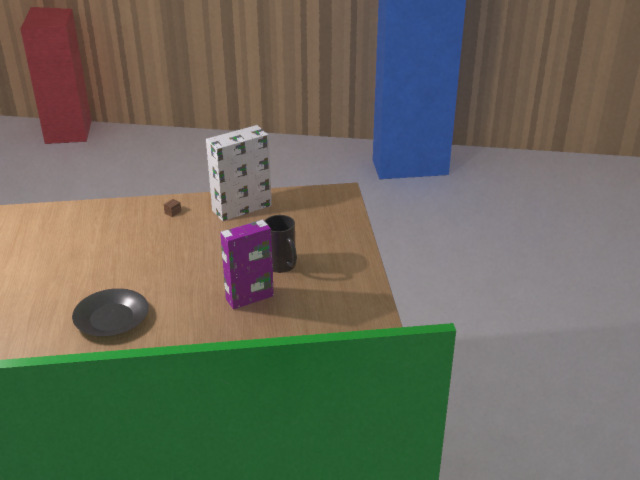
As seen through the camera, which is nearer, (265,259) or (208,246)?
(265,259)

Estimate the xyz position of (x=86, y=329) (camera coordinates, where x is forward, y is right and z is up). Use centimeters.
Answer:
(176.7, -49.4, -18.9)

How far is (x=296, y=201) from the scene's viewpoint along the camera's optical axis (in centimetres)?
221.5

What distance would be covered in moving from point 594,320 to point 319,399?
2.07 m

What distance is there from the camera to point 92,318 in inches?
71.40

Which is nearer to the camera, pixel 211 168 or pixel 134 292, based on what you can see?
pixel 134 292

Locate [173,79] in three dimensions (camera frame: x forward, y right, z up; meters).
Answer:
(4.414, -0.774, 0.847)

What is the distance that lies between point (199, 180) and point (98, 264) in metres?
2.14

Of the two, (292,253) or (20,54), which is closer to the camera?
(292,253)

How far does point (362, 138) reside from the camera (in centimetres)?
445.0

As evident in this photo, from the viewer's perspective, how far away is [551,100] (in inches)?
164.52

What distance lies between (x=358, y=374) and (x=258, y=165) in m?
0.84

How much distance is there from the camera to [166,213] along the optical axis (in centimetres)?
216.1

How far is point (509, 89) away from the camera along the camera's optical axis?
4.18 metres

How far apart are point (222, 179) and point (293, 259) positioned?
315 millimetres

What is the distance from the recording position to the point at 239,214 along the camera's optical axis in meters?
2.15

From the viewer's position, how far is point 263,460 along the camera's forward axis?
1.50 metres

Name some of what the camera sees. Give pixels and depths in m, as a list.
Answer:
- plate (110, 312): 1.830 m
- mug (282, 242): 1.907 m
